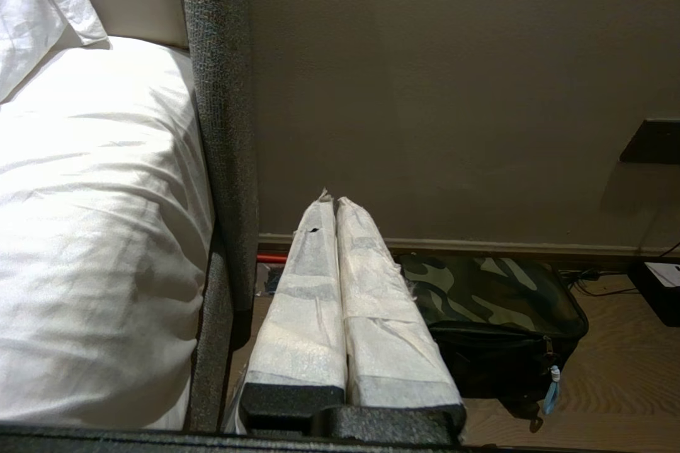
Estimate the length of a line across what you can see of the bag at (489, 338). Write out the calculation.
Real span ≈ 27.1 cm
Endpoints: (486, 397), (494, 258)
Span in pixels = √((494 - 486)² + (397 - 258)²) = 139 px
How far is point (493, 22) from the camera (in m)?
0.654
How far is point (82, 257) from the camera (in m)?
0.272
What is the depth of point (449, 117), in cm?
77.1
